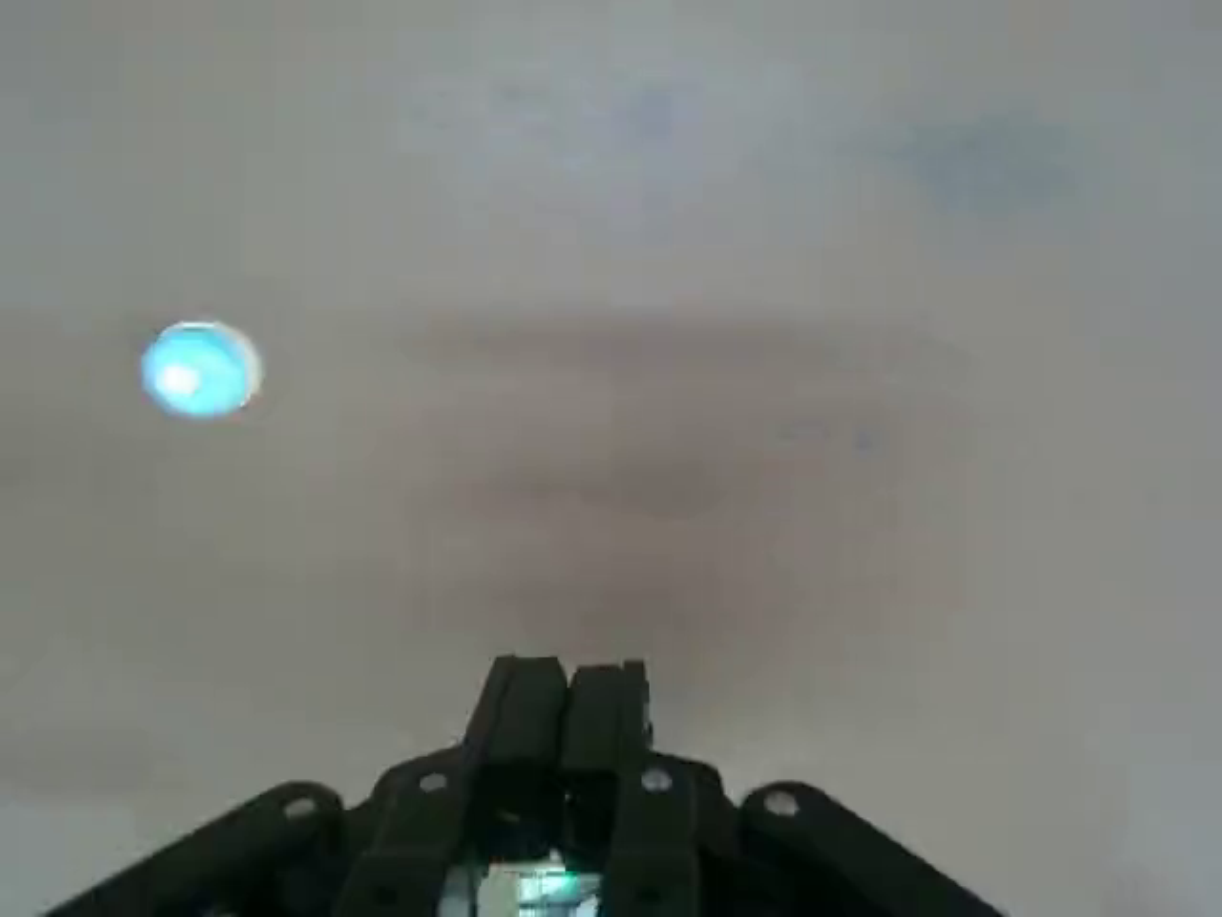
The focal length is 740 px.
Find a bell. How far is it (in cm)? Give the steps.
Position in the image: (201, 369)
Edges: (203, 321), (203, 417)
Apparent size = 417 - 321 = 96 px
Real size ≈ 6.4 cm
Distance = focal length × real size / apparent size = 740 × 6.4 / 96 = 49.3 cm
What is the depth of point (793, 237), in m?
0.47
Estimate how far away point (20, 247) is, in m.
0.47
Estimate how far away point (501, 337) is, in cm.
49.2
